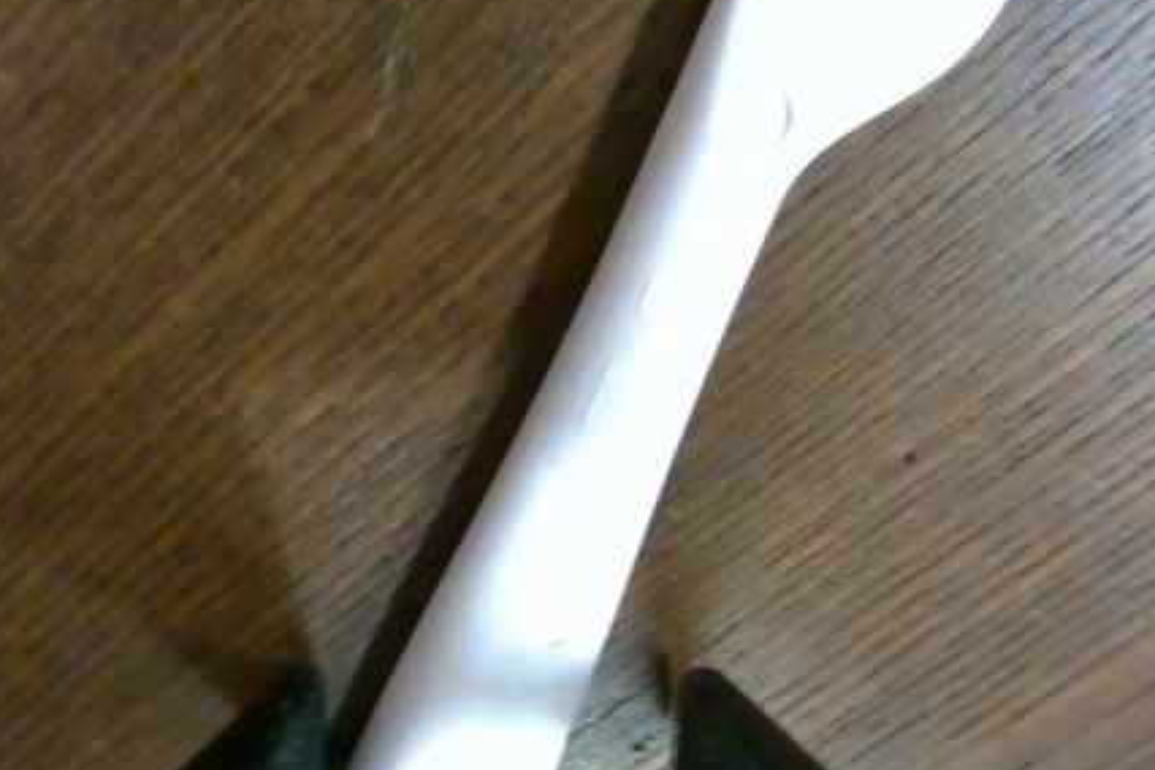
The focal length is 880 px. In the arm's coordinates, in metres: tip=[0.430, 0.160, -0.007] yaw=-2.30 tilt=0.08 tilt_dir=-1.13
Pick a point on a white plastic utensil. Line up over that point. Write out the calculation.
White plastic utensil: at (858, 1)
Spot straight below the gripper: (498, 717)
Error right in the picture ~ 0.028 m
Error up in the picture ~ 0.071 m
Picture right, in the arm's axes = (cos(yaw), sin(yaw)) = (cos(-2.30), sin(-2.30)) = (-0.666, -0.746)
Picture up, in the arm's axes = (-sin(yaw), cos(yaw)) = (0.746, -0.666)
Move = error right * picture right + error up * picture up = 0.028 * (-0.666, -0.746) + 0.071 * (0.746, -0.666) = (0.034, -0.068) m
New position = tip + move = (0.430, 0.160) + (0.034, -0.068) = (0.464, 0.092) m
Distance to move = sqrt(0.034**2 + (-0.068)**2) = 0.076 m
Lined up before moving (within 0.02 m)? 0.076 >= 0.02, so no
